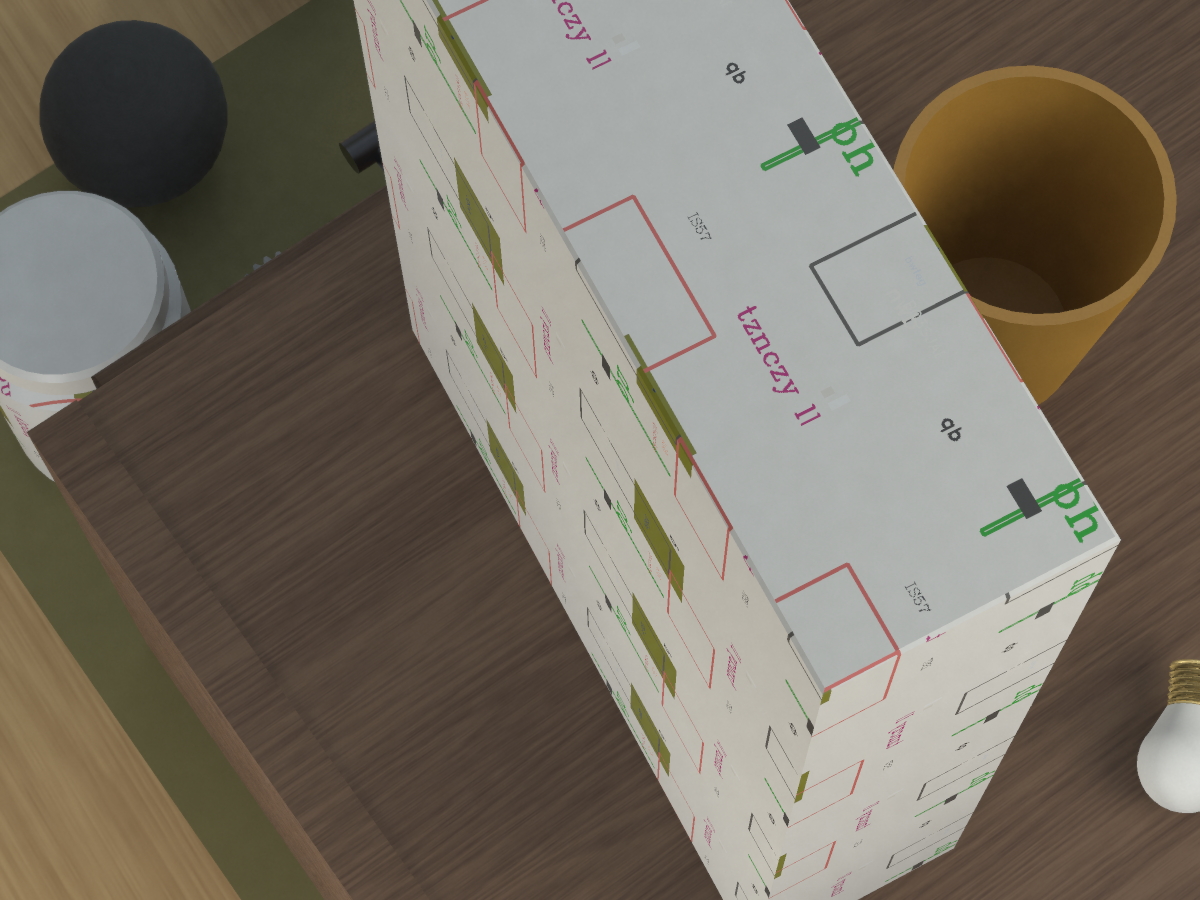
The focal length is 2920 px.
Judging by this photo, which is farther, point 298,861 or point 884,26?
point 298,861

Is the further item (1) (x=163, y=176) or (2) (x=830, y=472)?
(1) (x=163, y=176)

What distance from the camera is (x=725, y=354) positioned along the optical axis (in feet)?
1.69

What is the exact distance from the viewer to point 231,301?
0.81 meters

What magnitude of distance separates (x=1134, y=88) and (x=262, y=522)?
0.900 feet

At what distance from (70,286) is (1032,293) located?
309mm

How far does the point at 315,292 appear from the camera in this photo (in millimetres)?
807

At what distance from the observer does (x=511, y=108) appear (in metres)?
0.53

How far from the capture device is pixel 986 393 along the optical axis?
512mm

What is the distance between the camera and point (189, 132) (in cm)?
100.5

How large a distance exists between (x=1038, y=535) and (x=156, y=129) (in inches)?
21.95

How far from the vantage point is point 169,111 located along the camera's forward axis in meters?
1.00

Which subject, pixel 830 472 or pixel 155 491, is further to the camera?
pixel 155 491

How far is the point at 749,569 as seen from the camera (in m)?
0.50

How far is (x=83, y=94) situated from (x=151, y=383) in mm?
229

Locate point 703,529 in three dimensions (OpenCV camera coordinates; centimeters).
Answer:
(1.9, 1.4, 52.7)

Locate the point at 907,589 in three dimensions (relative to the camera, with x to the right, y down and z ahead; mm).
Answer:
(53, 24, 501)
